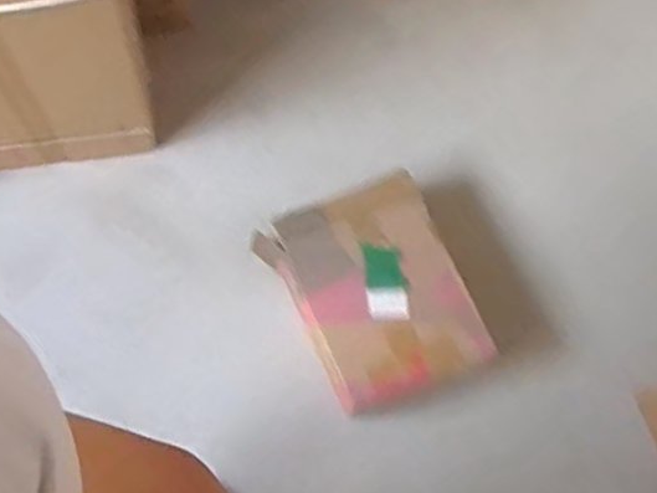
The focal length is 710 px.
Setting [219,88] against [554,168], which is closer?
[554,168]

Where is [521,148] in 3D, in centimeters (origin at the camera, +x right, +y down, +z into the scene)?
(42.2, -22.8, 170.6)

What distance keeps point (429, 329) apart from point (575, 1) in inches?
35.21

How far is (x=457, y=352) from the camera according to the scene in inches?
57.01

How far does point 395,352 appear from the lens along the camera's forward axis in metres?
1.474

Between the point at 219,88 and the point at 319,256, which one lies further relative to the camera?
the point at 219,88

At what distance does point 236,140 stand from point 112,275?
43.1 cm

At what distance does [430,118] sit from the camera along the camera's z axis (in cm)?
175.8

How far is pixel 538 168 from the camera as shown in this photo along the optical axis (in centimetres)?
168.3

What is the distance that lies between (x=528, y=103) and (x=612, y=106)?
0.172m

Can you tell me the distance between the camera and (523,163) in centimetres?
169.2

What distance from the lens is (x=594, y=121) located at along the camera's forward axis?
1708 millimetres

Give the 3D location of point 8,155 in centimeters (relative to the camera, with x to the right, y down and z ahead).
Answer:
(-77.4, -21.8, 159.7)

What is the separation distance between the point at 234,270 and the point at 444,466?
0.585 m

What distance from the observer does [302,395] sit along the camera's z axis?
58.81 inches

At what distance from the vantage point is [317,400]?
4.882ft

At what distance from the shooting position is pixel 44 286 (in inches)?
61.75

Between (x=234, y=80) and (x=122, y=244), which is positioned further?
(x=234, y=80)

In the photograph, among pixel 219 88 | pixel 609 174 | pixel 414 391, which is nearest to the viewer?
pixel 414 391

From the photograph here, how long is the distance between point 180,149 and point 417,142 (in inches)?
22.44

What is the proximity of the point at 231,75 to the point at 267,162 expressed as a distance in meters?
0.367

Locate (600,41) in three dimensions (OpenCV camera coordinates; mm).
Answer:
(604, -474, 1735)

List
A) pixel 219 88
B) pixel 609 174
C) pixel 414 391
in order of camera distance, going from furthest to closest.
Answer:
pixel 219 88 → pixel 609 174 → pixel 414 391
